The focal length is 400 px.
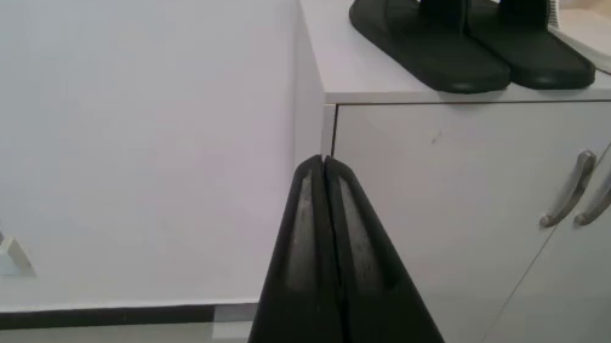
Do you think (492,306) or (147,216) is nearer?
(492,306)

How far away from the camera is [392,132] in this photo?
0.285 meters

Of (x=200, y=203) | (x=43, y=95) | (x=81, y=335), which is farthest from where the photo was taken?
(x=81, y=335)

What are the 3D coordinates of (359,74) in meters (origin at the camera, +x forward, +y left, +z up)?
(0.282, -0.038, 0.068)

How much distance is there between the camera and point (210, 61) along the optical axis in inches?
19.77

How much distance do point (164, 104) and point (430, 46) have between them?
36.4cm

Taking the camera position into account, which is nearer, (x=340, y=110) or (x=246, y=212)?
(x=340, y=110)

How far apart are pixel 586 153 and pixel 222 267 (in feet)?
1.943

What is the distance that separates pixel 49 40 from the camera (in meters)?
0.465

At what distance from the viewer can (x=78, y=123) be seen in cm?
52.9

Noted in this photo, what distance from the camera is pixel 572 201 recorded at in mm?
342

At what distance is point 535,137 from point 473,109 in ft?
0.215

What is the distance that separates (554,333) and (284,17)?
53.9cm

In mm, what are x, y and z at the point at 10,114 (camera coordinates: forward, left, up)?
(511, 394, 76)

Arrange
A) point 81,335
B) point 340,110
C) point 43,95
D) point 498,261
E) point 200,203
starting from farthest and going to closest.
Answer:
point 81,335
point 200,203
point 43,95
point 498,261
point 340,110

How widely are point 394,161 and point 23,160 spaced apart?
1.758 ft

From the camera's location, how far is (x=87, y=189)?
1.948 feet

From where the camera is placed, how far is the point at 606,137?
31.9 cm

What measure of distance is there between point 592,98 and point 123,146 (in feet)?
1.768

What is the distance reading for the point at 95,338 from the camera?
0.784 meters

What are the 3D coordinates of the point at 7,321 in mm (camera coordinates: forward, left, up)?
(757, 601, -303)

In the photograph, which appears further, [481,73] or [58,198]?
[58,198]

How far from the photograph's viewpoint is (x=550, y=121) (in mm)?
301
